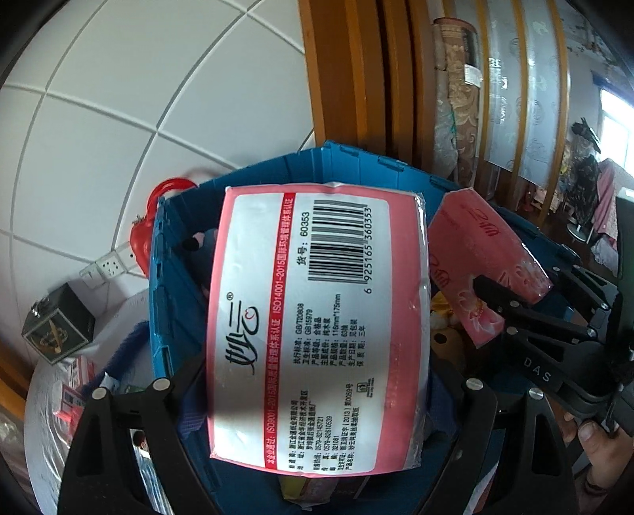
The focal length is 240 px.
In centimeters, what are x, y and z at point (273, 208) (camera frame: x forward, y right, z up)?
(9.1, -1.6, 2.2)

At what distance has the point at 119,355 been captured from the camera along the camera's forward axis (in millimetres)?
420

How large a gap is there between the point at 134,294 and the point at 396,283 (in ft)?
2.698

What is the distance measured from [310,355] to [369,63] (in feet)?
2.355

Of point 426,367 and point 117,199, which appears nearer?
point 426,367

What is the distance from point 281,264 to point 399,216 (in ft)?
0.159

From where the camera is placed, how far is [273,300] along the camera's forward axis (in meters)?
0.084

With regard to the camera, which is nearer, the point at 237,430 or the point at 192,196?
the point at 237,430

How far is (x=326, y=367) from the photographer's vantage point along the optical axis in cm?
7.7

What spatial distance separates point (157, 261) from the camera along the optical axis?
0.744 ft

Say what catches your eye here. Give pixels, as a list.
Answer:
- window (613,131)

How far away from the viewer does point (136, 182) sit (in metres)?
0.480

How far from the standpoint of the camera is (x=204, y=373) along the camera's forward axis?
7.9 cm

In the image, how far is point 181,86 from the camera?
411 millimetres

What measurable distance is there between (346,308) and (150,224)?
0.569m

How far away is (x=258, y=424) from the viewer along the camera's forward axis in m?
0.073

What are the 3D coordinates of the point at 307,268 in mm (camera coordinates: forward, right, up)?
(86, -3, -1)

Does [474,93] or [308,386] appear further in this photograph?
[474,93]
